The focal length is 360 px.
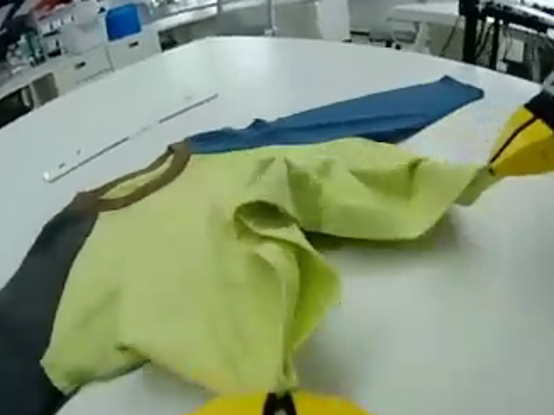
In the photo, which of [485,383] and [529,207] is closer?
[485,383]

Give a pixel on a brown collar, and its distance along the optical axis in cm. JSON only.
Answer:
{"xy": [141, 178], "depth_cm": 35.4}

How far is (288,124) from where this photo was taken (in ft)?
1.380

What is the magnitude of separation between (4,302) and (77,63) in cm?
228.1

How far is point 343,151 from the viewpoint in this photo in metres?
0.320

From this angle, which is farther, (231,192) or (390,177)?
(231,192)

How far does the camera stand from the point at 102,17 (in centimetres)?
205.8

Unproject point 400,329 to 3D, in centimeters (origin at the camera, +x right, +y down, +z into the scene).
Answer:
(7.1, 6.8, 18.6)

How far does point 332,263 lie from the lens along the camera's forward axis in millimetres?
233

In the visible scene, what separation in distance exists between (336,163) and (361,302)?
0.363 feet

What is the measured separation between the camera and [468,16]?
75.0 centimetres

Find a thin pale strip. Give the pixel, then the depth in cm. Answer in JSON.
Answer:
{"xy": [102, 149], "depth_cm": 45.1}

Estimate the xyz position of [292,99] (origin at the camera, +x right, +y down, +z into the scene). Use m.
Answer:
(0.022, -0.158, 0.503)

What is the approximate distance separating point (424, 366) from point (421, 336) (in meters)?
0.020

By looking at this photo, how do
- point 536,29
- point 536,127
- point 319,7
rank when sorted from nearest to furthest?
point 536,127 < point 536,29 < point 319,7

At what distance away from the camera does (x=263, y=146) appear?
1.244 ft

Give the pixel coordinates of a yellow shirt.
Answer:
(209, 268)

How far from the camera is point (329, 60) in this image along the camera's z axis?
0.681 metres

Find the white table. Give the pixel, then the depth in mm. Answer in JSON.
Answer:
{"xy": [463, 353], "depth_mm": 167}

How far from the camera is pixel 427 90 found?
0.496m

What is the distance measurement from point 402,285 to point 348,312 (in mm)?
41
